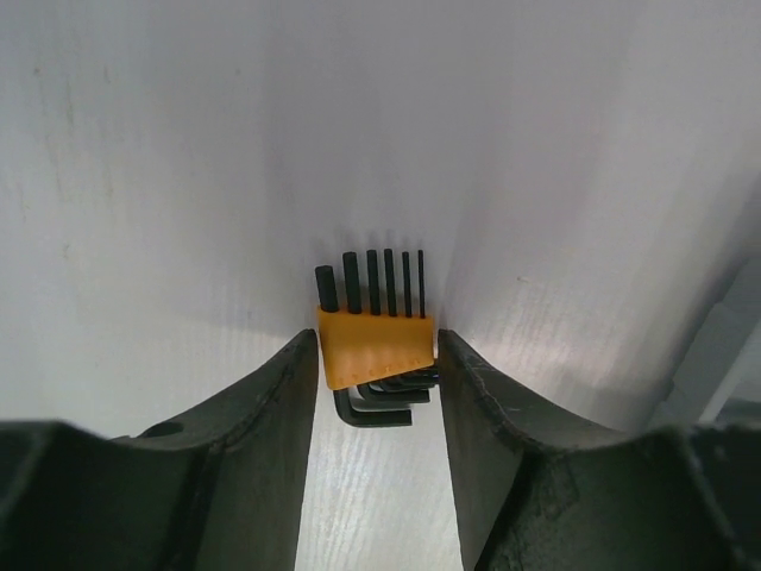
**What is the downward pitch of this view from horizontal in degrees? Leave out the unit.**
65

